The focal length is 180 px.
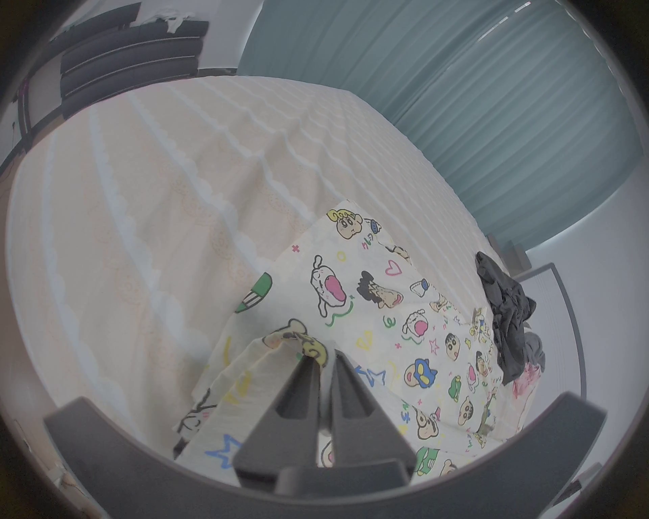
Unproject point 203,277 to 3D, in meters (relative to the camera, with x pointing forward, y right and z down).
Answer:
(0.110, -0.085, 0.013)

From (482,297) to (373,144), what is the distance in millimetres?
571

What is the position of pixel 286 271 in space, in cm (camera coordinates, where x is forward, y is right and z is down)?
(14.5, -3.1, 1.0)

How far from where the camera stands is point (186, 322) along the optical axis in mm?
92

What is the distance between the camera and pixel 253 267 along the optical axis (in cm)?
13.5

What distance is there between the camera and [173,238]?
10.8 cm

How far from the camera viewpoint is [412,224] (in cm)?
32.4

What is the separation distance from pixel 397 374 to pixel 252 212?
217 millimetres

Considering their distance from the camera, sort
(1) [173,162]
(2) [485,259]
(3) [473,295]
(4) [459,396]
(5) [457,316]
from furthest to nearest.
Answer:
(2) [485,259] → (3) [473,295] → (5) [457,316] → (4) [459,396] → (1) [173,162]

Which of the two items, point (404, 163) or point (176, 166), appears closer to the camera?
point (176, 166)

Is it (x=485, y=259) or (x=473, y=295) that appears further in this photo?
(x=485, y=259)

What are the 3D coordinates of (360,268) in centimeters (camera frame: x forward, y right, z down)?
(18.9, 4.0, 0.9)

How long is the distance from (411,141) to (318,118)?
116.4 cm

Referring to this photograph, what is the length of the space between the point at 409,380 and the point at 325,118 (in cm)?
53.3

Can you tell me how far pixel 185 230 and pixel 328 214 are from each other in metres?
0.14

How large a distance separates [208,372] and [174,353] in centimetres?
2.4

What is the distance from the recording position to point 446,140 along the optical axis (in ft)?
3.16

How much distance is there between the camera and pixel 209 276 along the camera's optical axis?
0.369 feet

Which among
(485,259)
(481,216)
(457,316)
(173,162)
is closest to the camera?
(173,162)

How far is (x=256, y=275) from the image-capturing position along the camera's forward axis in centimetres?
13.4

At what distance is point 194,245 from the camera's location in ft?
0.38

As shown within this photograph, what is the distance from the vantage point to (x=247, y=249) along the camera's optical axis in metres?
0.14

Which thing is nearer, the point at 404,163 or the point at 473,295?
the point at 473,295
